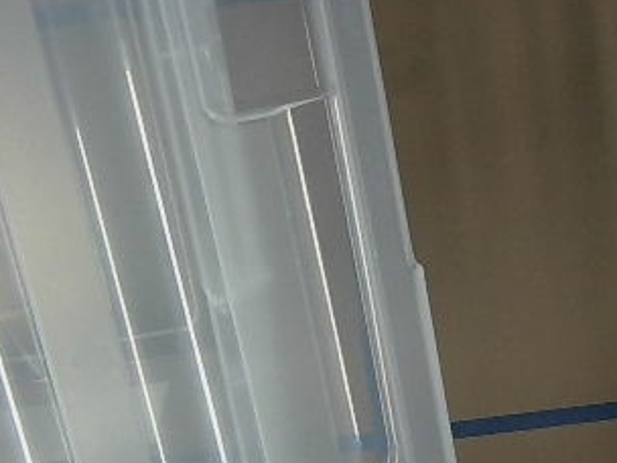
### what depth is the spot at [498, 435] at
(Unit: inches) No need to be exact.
Somewhere near 20 inches.

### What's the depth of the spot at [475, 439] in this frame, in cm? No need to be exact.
It's roughly 51 centimetres from the lens.

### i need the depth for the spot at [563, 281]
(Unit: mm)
I'd estimate 484 millimetres.

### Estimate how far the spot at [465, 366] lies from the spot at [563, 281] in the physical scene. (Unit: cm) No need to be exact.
I'd say 7 centimetres.

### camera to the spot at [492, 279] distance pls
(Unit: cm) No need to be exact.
Depth: 48 centimetres.

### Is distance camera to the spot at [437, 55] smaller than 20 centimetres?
No

